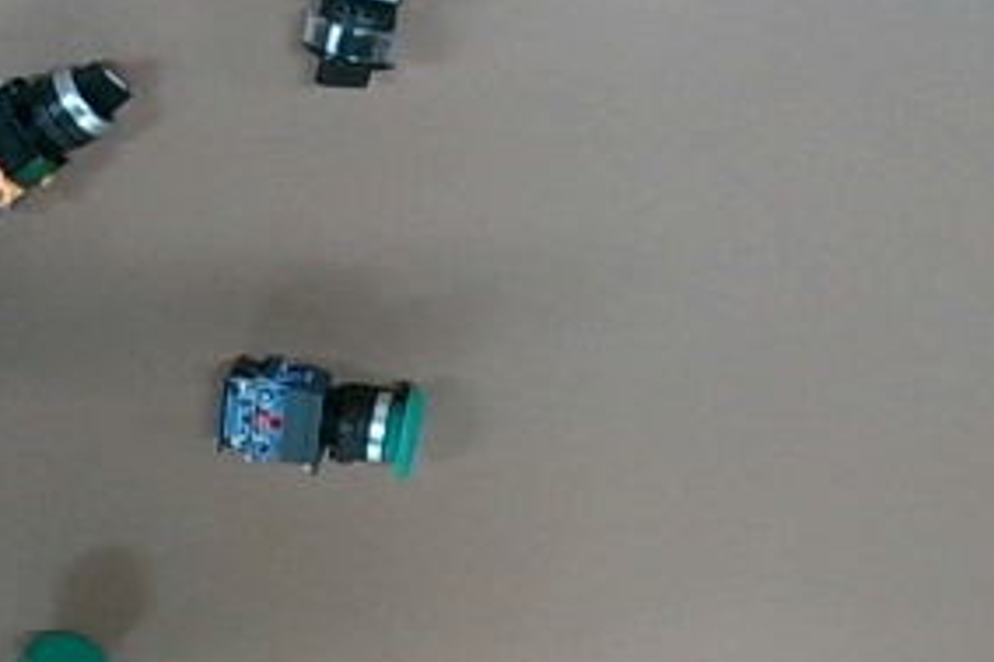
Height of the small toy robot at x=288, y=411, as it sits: 30 mm
